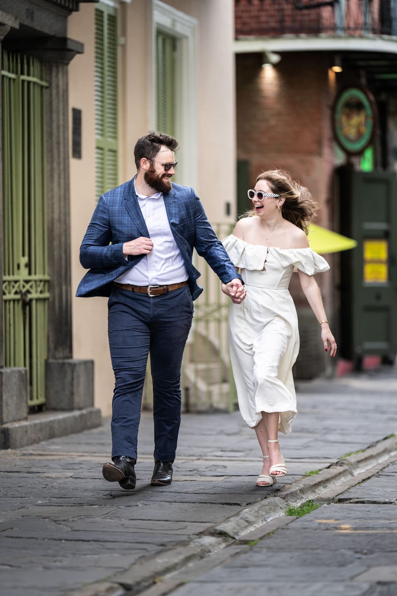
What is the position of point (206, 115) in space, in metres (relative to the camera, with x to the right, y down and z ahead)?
(0.09, -2.10, 12.59)

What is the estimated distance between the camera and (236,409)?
11180 mm

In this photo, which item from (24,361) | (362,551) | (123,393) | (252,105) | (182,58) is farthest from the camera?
(252,105)

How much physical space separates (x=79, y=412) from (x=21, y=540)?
415 centimetres

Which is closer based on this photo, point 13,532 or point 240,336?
point 13,532

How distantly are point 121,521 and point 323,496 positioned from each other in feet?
4.62

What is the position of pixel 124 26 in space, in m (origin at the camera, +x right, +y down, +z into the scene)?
(-0.72, -2.65, 10.66)

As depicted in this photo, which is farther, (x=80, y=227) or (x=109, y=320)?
(x=80, y=227)

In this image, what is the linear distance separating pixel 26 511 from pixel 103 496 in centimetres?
57

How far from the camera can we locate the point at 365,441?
860 cm

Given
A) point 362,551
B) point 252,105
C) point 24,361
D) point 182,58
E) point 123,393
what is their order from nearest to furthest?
point 362,551 < point 123,393 < point 24,361 < point 182,58 < point 252,105

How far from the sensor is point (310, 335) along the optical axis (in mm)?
15758

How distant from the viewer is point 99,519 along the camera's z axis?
543 cm

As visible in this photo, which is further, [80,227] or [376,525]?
[80,227]

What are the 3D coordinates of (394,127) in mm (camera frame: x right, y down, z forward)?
(3706, -3225, 20594)

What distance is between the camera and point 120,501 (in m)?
5.93

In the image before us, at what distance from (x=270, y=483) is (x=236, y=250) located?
1.40 meters

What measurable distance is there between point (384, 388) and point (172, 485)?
8.69m

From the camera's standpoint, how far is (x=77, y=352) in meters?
9.68

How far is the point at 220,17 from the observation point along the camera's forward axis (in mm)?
13062

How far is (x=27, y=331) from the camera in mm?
8883

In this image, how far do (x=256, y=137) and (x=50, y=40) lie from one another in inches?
300

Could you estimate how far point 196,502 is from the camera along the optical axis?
589 cm
